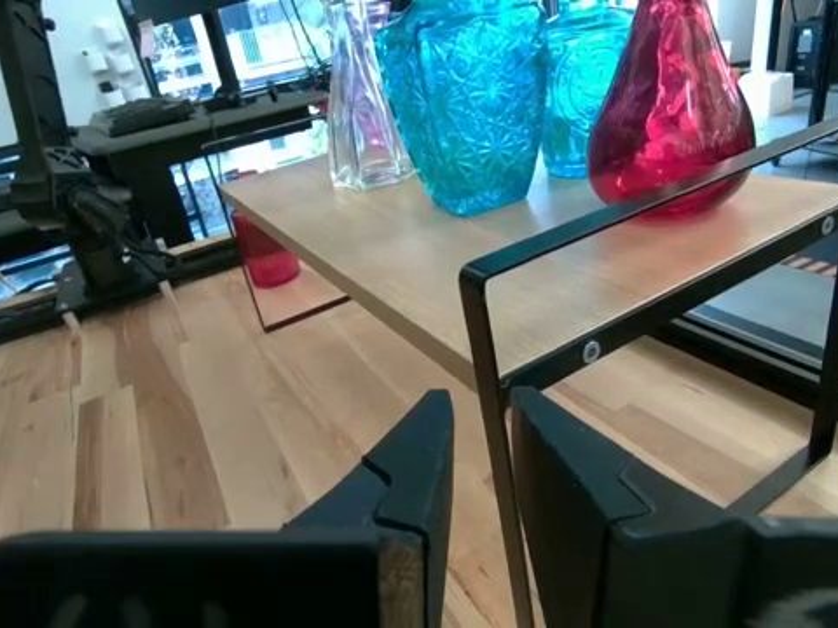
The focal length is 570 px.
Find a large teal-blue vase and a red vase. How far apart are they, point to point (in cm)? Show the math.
Large teal-blue vase: at (461, 46), depth ≈ 25.5 cm
Red vase: at (674, 124), depth ≈ 22.7 cm
Offset across the image ≈ 9.5 cm
Depth offset = 25.5 − 22.7 = 2.8 cm
Distance = √(offset across the image² + depth offset²) = √(9.5² + 2.8²) = 9.9 cm
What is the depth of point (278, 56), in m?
2.71
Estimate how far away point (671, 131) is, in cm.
22.8
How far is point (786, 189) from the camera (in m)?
0.25
